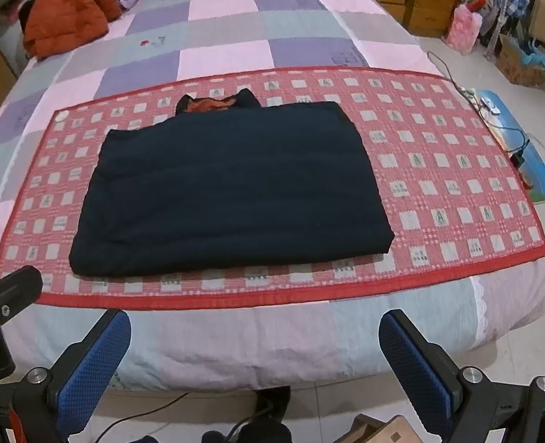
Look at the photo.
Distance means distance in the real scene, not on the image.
The distance separating pixel (437, 45) and pixel (201, 4) is roughly 1.886 m.
From the viewpoint of this photo, pixel (46, 133) is 0.736 m away.
Pixel (201, 4) appears at a camera distance of 1.201 m.
The camera is separated from pixel (71, 230) by 0.560 m.
When pixel (437, 45) and pixel (348, 136) are compared by distance to the camera, the closer is pixel (348, 136).
From the lens, pixel (151, 202) is about 0.526 m away.
Measured from the camera, pixel (24, 74) is 1.053 m away.
